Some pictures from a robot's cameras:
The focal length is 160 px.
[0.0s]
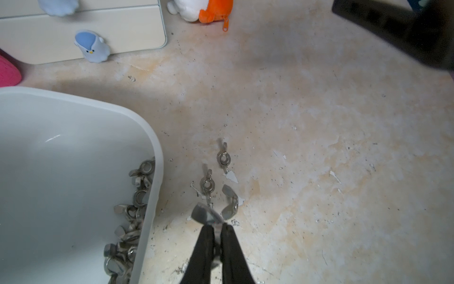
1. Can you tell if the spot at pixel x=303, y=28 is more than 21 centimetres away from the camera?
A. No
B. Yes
B.
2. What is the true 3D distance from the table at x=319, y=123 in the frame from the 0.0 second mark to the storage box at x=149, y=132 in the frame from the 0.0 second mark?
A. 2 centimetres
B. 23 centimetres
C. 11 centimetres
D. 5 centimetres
B.
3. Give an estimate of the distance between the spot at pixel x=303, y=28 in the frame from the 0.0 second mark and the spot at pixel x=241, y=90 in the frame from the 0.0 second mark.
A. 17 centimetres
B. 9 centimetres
A.
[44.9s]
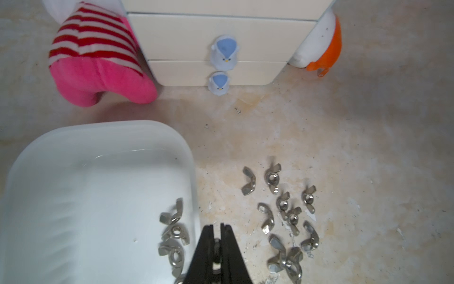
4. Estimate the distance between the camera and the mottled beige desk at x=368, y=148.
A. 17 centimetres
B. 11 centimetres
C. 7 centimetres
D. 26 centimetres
D.
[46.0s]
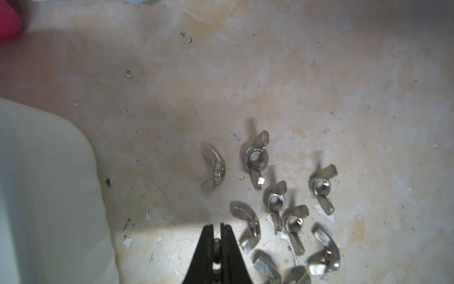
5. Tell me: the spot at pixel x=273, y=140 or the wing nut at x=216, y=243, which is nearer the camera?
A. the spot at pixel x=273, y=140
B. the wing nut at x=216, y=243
B.
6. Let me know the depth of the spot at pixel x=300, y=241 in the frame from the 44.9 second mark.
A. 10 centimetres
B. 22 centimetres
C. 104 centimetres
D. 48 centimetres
B.
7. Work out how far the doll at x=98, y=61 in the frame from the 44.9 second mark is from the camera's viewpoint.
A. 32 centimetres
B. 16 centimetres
B.
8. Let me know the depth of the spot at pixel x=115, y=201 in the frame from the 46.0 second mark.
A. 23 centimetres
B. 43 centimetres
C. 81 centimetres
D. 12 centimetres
D.
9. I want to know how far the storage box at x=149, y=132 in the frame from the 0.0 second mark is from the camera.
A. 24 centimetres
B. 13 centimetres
B.
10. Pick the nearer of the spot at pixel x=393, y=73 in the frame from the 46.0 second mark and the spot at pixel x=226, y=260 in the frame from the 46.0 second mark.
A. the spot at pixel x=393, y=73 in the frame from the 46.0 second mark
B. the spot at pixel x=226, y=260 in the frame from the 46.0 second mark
B.
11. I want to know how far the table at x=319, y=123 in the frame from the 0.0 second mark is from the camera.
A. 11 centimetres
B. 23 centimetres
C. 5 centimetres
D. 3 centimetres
B.
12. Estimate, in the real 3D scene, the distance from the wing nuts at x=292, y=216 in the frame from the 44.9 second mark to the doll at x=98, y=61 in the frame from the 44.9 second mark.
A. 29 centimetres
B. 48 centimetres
A.
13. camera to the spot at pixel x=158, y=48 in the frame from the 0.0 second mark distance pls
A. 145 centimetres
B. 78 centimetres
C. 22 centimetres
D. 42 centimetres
C.
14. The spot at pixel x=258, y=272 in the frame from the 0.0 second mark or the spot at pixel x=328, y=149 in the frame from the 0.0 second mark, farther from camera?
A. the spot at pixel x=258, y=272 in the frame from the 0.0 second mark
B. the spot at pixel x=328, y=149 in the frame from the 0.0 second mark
B.
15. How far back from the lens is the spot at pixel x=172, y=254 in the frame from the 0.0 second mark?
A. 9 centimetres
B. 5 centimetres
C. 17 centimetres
C.
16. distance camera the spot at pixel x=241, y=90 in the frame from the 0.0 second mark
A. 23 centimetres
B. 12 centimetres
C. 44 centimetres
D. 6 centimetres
A.
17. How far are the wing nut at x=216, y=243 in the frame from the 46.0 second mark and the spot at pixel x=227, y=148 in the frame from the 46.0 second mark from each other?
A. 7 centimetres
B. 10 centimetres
A.
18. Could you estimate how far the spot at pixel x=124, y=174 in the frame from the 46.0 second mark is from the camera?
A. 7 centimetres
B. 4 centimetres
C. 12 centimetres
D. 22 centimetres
C.
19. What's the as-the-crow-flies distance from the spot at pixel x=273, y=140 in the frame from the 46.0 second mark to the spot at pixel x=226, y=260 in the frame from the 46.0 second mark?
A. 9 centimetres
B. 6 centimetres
A.
